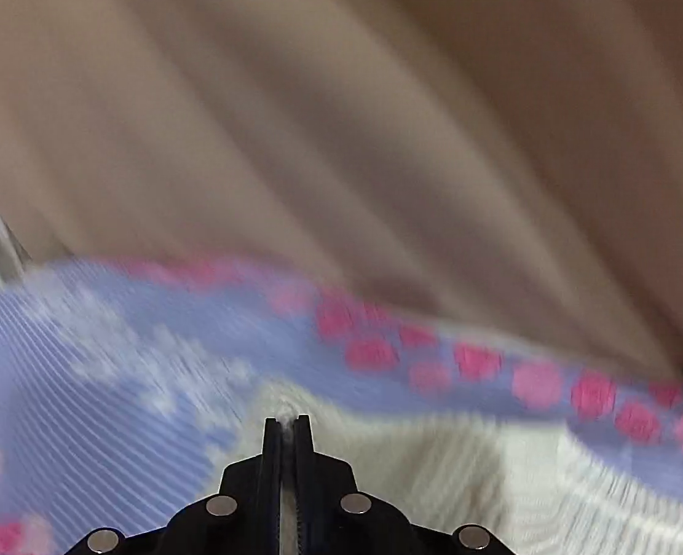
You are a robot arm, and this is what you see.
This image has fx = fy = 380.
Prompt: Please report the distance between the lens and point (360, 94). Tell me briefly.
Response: In this image, the depth of point (360, 94) is roughly 14.0 centimetres.

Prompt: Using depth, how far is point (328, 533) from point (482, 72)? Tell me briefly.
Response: The real-world distance between point (328, 533) and point (482, 72) is approximately 14.5 centimetres.

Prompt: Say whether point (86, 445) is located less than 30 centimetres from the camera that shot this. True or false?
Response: True

